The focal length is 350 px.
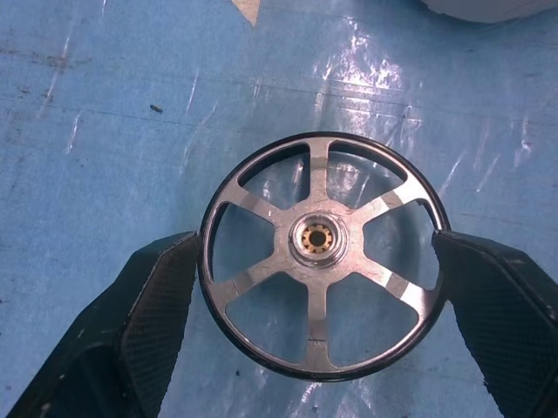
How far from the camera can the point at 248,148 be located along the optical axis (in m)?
0.14

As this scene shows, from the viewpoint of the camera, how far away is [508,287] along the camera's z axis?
0.07m

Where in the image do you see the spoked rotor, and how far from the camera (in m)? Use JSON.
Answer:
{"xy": [318, 279], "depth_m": 0.105}

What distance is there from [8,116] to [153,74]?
2.69 inches

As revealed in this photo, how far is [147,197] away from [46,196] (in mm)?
46

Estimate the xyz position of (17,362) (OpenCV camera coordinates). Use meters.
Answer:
(-0.112, 0.065, 0.145)

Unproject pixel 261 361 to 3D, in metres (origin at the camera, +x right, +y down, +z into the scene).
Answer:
(-0.005, 0.047, 0.107)

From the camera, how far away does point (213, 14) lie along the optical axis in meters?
0.15

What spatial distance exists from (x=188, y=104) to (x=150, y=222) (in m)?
0.05

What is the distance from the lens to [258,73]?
144 millimetres

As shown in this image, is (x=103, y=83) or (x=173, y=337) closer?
(x=173, y=337)

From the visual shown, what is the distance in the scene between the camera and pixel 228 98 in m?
0.14

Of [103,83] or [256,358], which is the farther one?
[103,83]

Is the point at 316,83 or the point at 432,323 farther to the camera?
the point at 316,83

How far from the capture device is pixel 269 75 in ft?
0.47

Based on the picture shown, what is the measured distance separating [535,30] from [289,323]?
6.05 inches

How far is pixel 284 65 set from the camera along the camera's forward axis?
0.469ft

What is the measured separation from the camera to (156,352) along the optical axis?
0.07 m
